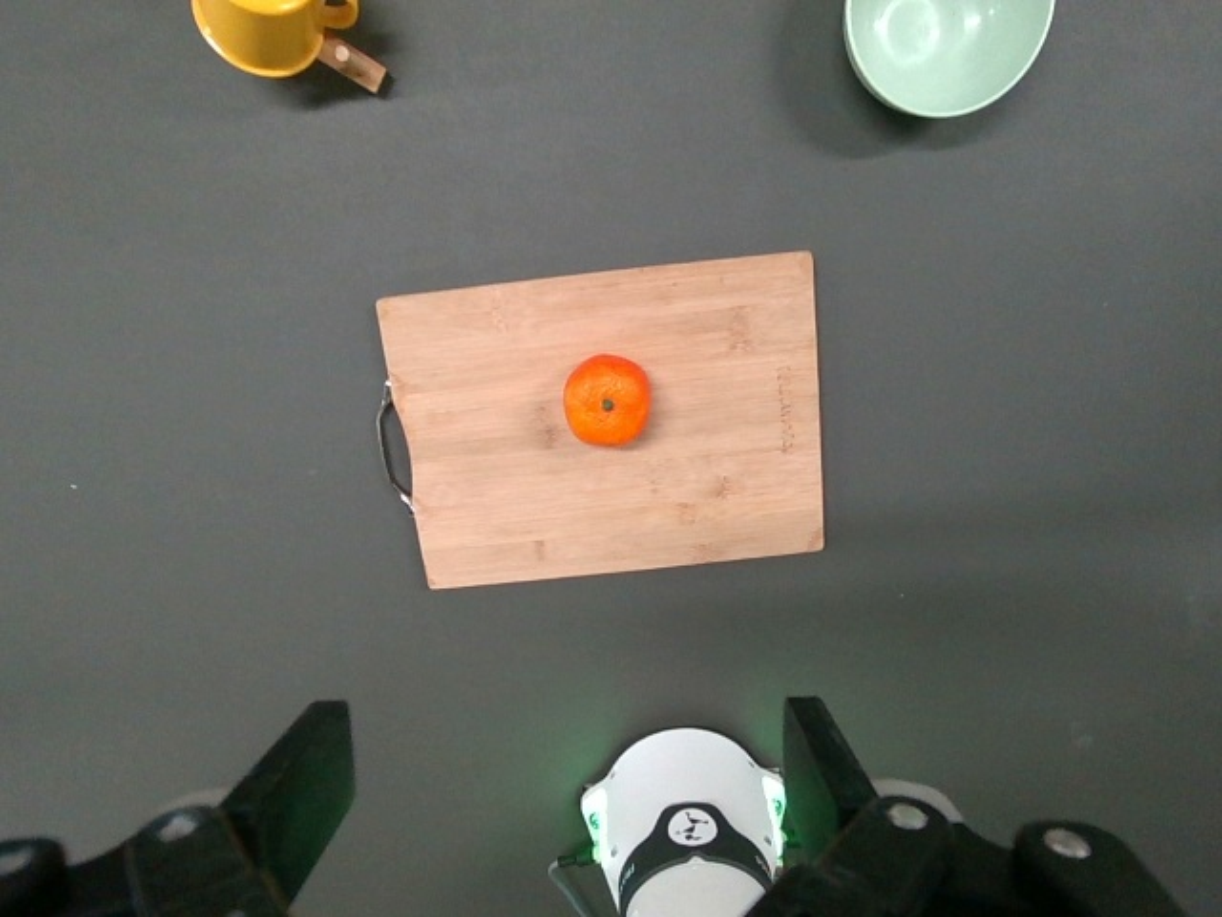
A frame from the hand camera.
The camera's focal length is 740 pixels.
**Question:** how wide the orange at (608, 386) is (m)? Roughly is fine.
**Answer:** Looks like 0.06 m.

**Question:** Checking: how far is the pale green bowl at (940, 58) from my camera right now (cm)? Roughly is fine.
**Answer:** Roughly 52 cm.

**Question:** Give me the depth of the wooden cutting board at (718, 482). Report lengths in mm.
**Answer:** The depth is 593 mm.

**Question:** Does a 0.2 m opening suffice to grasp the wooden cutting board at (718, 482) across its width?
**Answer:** No.

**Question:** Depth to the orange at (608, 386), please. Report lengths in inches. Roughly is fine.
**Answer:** Around 20 in.

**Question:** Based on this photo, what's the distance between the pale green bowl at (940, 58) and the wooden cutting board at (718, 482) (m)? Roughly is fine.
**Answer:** roughly 0.34 m

